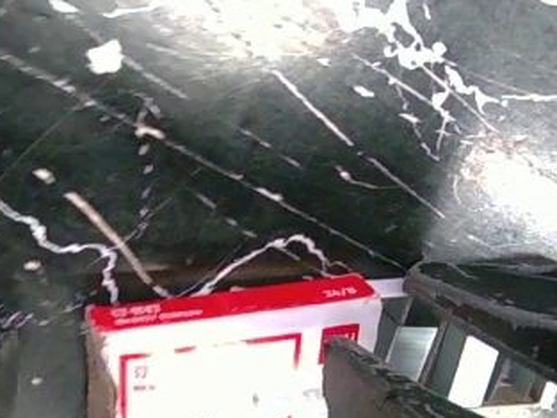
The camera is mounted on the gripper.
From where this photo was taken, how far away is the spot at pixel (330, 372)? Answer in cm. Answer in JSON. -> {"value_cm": 14.6}
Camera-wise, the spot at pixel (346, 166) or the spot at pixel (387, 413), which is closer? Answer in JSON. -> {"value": "spot at pixel (387, 413)"}
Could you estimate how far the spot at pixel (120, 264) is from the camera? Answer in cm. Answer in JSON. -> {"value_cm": 15.0}
